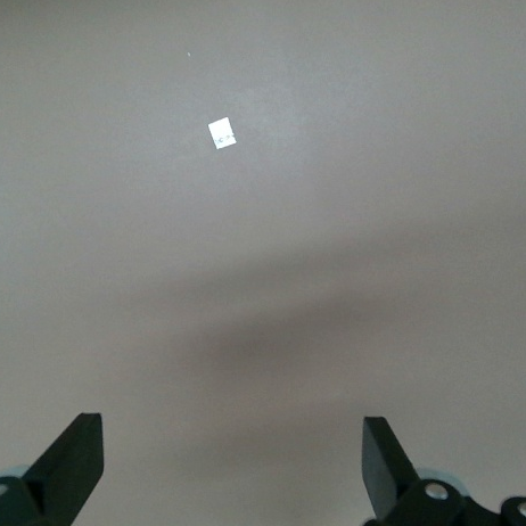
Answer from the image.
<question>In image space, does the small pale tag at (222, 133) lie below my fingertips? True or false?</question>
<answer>False.</answer>
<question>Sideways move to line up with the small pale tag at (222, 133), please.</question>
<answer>Estimate: 3.5 centimeters to the left.</answer>
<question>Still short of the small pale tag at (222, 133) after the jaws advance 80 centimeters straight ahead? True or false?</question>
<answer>false</answer>
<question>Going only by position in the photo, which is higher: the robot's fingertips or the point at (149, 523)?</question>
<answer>In the photo, the robot's fingertips appear higher than the point at (149, 523).</answer>
